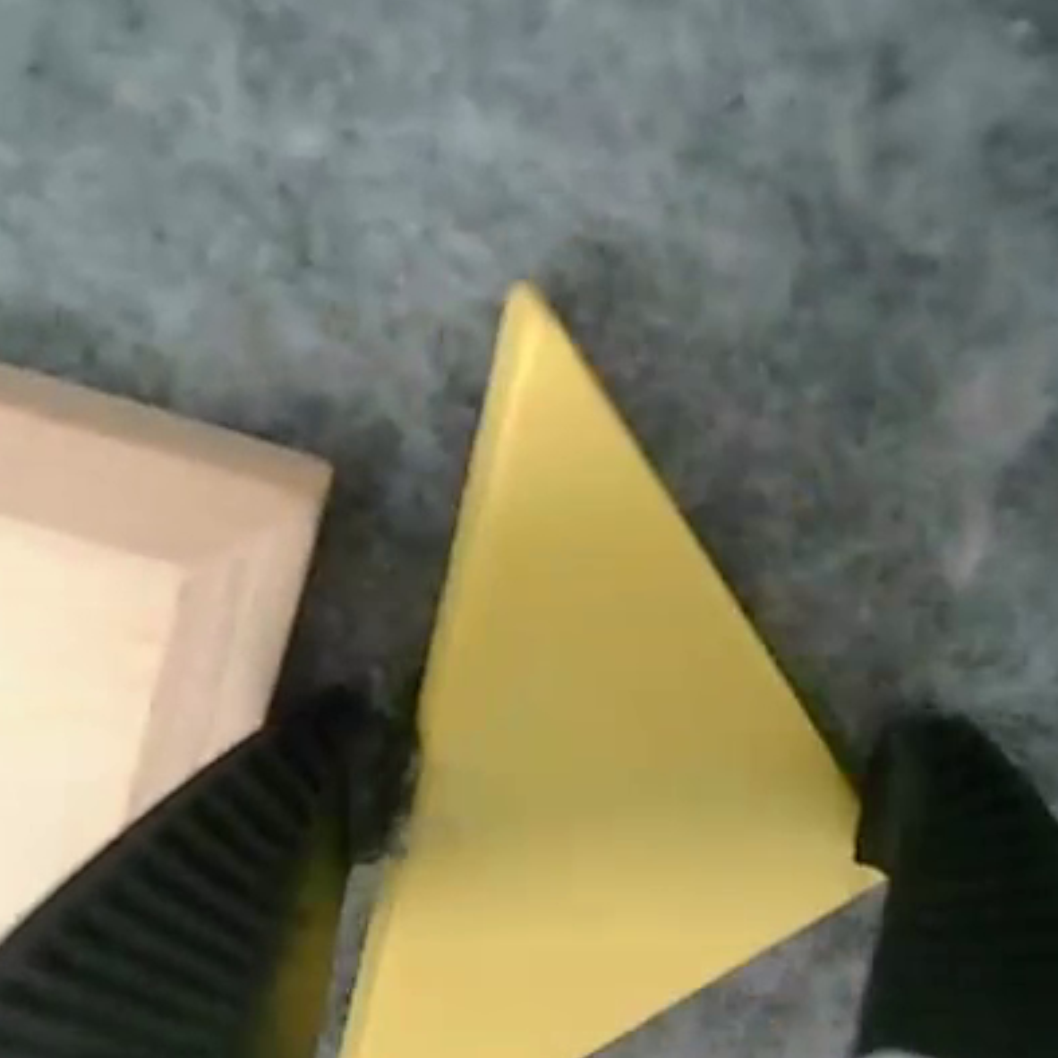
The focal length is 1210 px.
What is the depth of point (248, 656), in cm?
10.5
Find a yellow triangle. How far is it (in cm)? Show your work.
Location: (632, 817)
Endpoints: (419, 721), (852, 815)
Span in the image = sqrt((852 - 419)^2 + (815 - 721)^2) = 443 px
Physical span ≈ 4.2 cm
Distance = focal length * physical span / span in the image = 1210 * 4.2 / 443 = 11.5 cm
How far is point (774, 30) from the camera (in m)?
0.096
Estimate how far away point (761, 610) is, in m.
0.113
